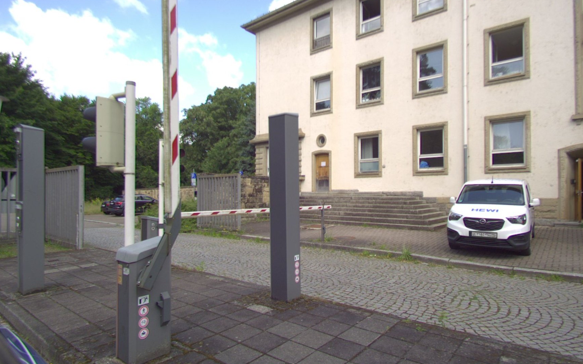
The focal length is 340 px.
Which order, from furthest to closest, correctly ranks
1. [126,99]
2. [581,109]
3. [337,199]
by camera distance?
[337,199]
[581,109]
[126,99]

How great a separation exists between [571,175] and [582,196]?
828mm

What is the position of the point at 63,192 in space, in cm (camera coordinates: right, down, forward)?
(-632, 29, 943)

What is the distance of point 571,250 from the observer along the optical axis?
8.07 meters

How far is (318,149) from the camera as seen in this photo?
62.0 ft

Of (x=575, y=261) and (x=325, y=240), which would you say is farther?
(x=325, y=240)

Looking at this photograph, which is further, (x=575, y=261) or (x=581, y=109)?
(x=581, y=109)

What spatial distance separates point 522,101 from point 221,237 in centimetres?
1251

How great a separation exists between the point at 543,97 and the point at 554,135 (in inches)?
57.0

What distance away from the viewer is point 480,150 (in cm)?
1366

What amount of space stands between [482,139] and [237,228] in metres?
10.4

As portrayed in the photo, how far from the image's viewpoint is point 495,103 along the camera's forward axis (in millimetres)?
13360

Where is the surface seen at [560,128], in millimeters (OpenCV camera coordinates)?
(9692, -1879, 12014)

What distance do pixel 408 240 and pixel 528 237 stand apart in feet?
10.2

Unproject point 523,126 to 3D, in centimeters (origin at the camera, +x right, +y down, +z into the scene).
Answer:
(894, -208, 1292)

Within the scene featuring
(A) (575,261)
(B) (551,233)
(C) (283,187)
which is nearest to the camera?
(C) (283,187)

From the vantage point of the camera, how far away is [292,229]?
1311 cm

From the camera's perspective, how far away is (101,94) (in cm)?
283

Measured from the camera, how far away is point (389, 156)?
16.2 meters

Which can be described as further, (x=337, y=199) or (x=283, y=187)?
(x=337, y=199)

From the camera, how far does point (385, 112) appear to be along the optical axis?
16.4 m

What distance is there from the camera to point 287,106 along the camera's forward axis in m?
3.88

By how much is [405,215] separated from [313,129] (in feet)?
27.5
